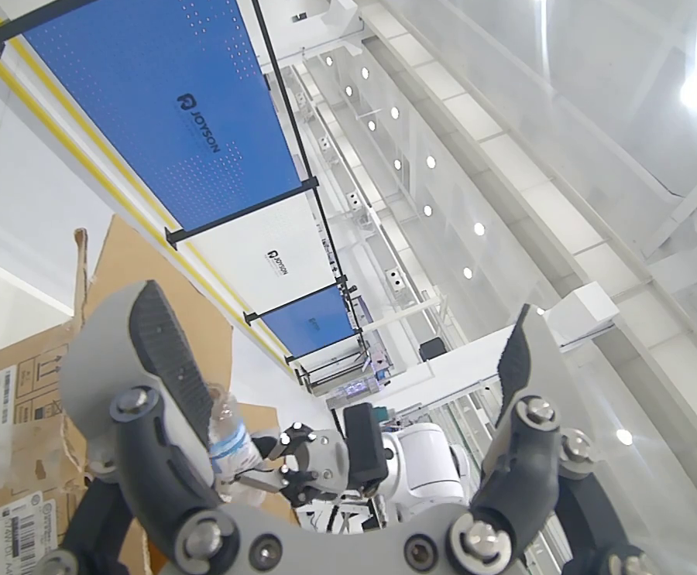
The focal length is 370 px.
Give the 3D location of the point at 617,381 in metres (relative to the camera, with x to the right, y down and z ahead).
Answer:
(3.764, 1.315, 5.096)

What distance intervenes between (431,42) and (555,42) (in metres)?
2.701

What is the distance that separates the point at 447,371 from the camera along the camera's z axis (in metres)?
5.338

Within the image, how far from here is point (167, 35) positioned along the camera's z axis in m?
1.703

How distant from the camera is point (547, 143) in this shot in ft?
17.300

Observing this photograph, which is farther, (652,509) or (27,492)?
(652,509)

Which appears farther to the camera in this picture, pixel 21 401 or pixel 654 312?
pixel 654 312

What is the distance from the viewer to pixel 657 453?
469.7 centimetres

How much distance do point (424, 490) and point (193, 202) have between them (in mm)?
2498

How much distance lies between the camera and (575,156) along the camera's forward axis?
4.952m

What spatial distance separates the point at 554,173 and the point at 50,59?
5.782m

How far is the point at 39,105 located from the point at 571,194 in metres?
5.798

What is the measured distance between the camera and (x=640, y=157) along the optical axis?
4158 mm

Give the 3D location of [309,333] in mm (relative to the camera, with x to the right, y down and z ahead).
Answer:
(-450, 534, 4325)

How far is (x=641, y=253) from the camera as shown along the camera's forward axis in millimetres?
4586

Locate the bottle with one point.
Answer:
(226, 434)

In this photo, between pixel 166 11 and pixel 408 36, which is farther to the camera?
pixel 408 36

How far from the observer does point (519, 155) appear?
18.395 ft
